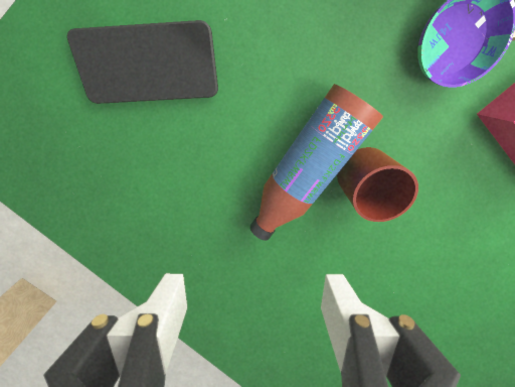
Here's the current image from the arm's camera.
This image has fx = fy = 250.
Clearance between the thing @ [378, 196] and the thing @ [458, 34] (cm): 8
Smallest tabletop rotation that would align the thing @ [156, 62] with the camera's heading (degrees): 86
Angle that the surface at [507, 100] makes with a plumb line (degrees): 0
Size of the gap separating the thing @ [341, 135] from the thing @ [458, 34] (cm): 5
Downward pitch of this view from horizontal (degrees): 63
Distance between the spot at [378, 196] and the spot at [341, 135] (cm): 12
